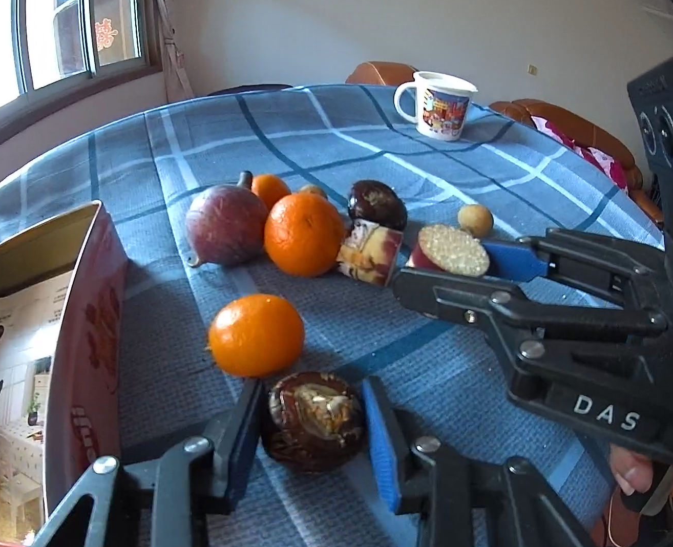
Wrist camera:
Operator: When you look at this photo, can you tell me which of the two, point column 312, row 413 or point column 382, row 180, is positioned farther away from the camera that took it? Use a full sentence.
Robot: Of point column 312, row 413 and point column 382, row 180, the more distant from the viewpoint is point column 382, row 180.
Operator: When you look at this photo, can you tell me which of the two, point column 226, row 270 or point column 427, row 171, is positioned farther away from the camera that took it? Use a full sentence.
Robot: Of point column 226, row 270 and point column 427, row 171, the more distant from the viewpoint is point column 427, row 171.
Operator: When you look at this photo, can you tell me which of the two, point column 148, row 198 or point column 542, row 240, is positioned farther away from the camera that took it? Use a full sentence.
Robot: Of point column 148, row 198 and point column 542, row 240, the more distant from the viewpoint is point column 148, row 198.
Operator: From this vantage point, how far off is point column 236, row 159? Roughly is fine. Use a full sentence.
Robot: The camera sees point column 236, row 159 at a depth of 12 in.
